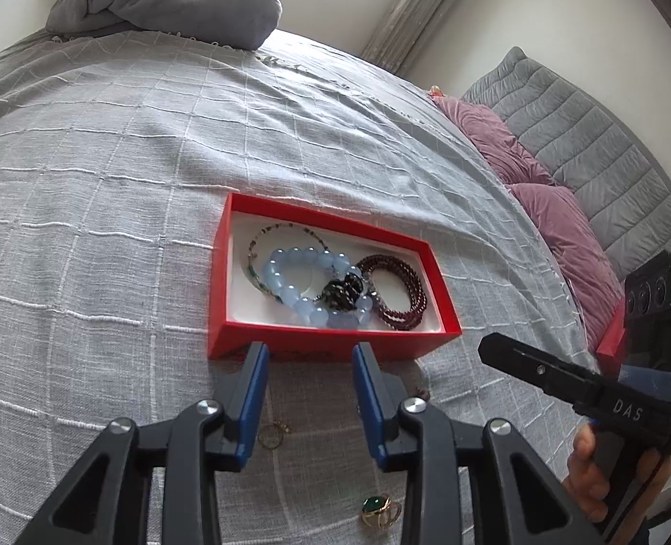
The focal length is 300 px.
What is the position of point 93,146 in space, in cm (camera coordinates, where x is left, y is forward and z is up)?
(23.8, 20.1, 13.0)

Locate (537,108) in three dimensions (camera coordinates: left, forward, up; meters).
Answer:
(-1.052, 1.070, 0.831)

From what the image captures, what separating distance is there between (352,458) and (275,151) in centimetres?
32.4

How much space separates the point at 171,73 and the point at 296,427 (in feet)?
1.70

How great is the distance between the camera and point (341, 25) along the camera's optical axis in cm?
164.3

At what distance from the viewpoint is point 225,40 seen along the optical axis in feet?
1.64

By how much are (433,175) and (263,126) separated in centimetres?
34.9

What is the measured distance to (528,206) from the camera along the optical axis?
0.84 metres

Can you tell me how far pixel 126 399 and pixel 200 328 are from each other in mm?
68

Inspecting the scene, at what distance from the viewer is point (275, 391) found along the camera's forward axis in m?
0.17

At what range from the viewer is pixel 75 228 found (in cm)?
15.6

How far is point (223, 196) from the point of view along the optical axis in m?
0.24

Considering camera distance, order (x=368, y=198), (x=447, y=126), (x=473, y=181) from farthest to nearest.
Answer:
(x=447, y=126)
(x=473, y=181)
(x=368, y=198)

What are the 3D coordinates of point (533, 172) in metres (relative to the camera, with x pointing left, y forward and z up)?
(-0.873, 1.021, 0.432)

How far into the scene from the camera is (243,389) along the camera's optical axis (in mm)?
84

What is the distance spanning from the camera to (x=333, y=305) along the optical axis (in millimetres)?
182

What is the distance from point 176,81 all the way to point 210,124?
14.9cm

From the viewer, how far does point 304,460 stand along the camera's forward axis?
0.16 metres

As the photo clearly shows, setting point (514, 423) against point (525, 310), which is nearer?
point (514, 423)

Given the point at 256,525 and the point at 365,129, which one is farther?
the point at 365,129

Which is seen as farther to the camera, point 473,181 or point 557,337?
point 473,181

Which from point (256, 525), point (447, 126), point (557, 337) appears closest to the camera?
point (256, 525)

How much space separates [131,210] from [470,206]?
55.1cm
